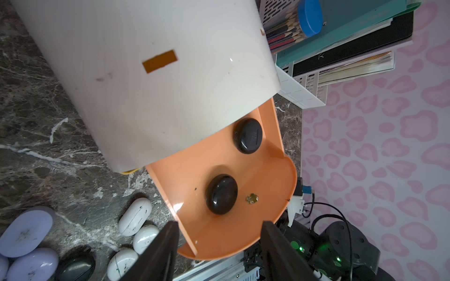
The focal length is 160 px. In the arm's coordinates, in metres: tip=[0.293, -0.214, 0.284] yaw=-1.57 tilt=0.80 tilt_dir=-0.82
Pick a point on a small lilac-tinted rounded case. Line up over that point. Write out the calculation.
Small lilac-tinted rounded case: at (35, 266)
Where the gripper would land: (168, 193)
Gap right in the picture ≈ -0.132 m
Gap up in the picture ≈ -0.111 m
Picture right, in the arm's axes = (cos(yaw), sin(yaw)) = (cos(-1.57), sin(-1.57)) = (0.001, -1.000)
Picture up, in the arm's axes = (-sin(yaw), cos(yaw)) = (1.000, 0.001)
Move = gap right · picture right + gap up · picture up = -0.132 · (0.001, -1.000) + (-0.111) · (1.000, 0.001) = (-0.111, 0.132) m
Goal = tip + move = (0.293, -0.214) + (-0.111, 0.132) = (0.182, -0.082) m
Distance to move = √((-0.111)² + 0.132²) = 0.172 m
Already lined up (within 0.02 m)? 0.172 ≥ 0.02, so no
